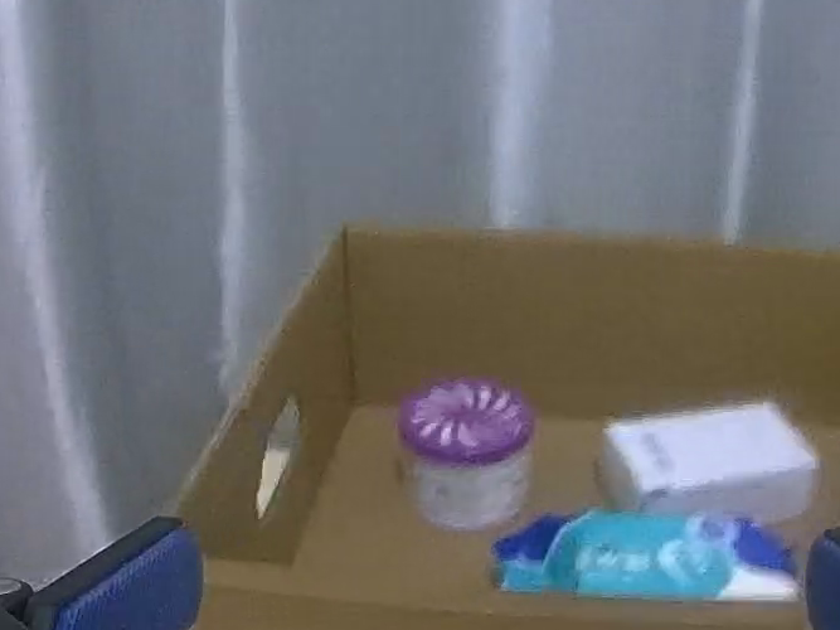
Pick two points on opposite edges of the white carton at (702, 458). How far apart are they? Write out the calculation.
Physical size ≈ 10.2 cm
Endpoints: (603, 449), (819, 470)
Apparent size = √((819 - 603)² + (470 - 449)²) = 217 px
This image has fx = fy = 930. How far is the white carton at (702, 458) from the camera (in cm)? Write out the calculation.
Distance = focal length · physical size / apparent size = 930 · 10.2 / 217 = 43.7 cm
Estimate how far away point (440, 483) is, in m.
0.41
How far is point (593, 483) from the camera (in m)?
0.45
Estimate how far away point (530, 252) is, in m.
0.46
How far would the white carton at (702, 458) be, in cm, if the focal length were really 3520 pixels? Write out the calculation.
Distance = focal length · physical size / apparent size = 3520 · 10.2 / 217 = 165.5 cm
